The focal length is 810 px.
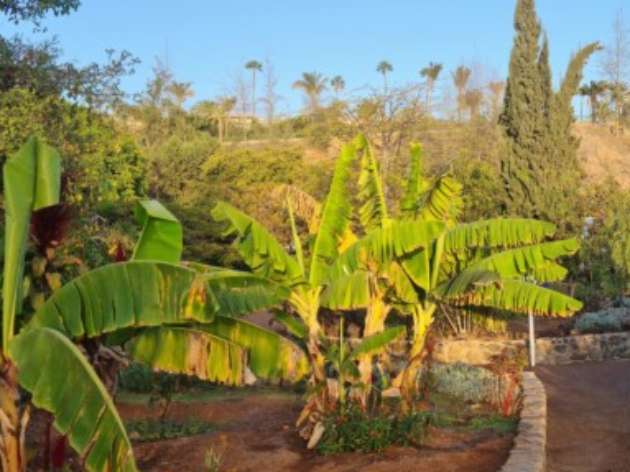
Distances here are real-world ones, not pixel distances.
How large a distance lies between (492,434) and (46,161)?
6776 millimetres

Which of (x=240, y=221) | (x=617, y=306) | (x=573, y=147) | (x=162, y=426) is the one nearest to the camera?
(x=240, y=221)

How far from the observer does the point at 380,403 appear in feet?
35.1

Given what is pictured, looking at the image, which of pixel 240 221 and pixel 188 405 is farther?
pixel 188 405

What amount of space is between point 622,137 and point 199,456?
5510 cm

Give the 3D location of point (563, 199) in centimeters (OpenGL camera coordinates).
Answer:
(820, 120, -2625)

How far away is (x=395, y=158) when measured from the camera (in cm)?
2931

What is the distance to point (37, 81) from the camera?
1833cm

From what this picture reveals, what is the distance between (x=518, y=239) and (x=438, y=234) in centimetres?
138

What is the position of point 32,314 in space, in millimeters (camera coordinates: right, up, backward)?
(-1905, -536, -5654)

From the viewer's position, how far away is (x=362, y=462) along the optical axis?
8597 mm

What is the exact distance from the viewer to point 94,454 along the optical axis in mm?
4469

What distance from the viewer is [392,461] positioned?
8.64 m

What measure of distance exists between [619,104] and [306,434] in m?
56.2

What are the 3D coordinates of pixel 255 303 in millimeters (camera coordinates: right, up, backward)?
(-477, -550, -6655)

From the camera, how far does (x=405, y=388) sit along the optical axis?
1021cm

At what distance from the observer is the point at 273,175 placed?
36.2 meters

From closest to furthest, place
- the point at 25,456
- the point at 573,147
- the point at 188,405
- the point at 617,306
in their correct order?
the point at 25,456 → the point at 188,405 → the point at 617,306 → the point at 573,147

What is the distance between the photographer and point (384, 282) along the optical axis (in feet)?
34.6

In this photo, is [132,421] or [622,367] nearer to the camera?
[132,421]

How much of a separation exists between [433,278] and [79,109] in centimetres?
1200

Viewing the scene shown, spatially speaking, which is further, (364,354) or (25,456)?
(364,354)

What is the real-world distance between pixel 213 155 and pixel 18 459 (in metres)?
35.0
